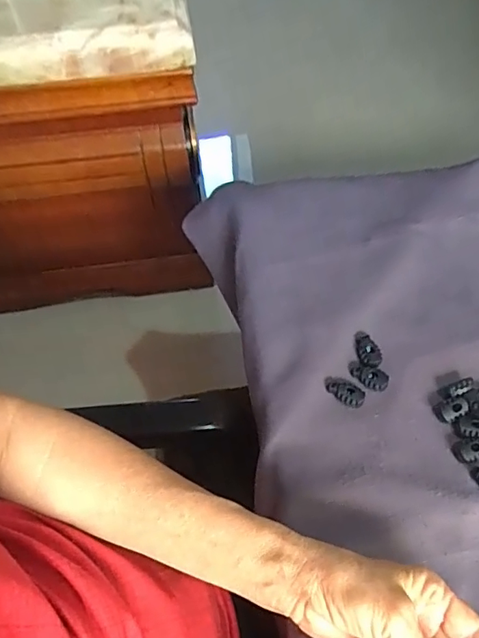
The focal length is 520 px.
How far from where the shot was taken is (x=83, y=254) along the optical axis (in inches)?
42.79

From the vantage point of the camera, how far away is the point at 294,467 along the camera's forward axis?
1.169 feet

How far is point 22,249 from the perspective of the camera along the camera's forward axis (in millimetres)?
1056

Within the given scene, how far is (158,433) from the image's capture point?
411 mm

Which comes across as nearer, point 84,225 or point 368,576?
point 368,576

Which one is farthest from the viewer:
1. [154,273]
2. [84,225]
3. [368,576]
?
[154,273]

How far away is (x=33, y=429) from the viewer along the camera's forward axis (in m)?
0.316

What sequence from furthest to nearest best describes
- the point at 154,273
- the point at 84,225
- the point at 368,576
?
the point at 154,273, the point at 84,225, the point at 368,576

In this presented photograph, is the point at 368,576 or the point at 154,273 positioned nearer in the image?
the point at 368,576

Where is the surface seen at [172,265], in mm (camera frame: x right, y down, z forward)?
(-130, -76, 1147)

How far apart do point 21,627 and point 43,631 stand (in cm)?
1.4

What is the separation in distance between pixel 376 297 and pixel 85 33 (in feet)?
1.897

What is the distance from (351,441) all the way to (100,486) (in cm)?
18.0

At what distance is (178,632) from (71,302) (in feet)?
3.176

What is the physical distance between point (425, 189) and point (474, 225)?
5.7cm

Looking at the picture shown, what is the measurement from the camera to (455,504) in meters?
0.324

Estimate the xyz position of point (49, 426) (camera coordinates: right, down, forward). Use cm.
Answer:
(-11.6, 7.3, 32.0)

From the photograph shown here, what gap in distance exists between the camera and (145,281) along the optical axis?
116.7 centimetres

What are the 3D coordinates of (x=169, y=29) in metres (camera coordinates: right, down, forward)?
(-0.085, -0.346, 0.826)

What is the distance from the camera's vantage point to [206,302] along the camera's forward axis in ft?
3.928

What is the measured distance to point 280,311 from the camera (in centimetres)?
44.9

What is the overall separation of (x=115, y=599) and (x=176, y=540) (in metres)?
0.049
